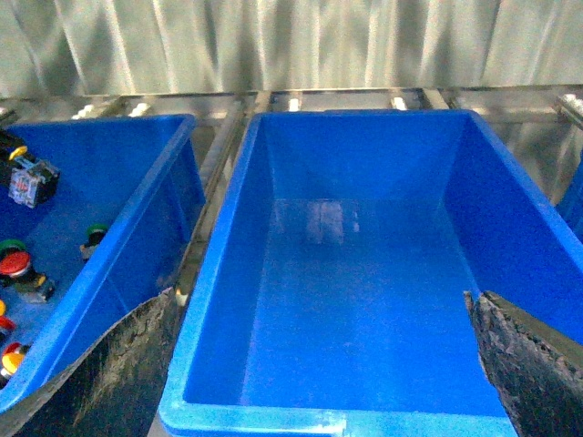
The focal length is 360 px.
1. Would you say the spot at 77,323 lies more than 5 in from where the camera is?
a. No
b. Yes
b
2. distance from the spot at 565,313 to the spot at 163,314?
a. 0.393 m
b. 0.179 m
a
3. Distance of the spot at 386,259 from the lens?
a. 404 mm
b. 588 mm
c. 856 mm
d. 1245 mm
b
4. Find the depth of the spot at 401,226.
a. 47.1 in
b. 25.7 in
b
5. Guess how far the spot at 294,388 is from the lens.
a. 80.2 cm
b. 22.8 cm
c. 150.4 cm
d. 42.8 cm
d
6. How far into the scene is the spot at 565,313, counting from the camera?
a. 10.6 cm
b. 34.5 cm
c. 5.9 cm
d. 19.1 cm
b
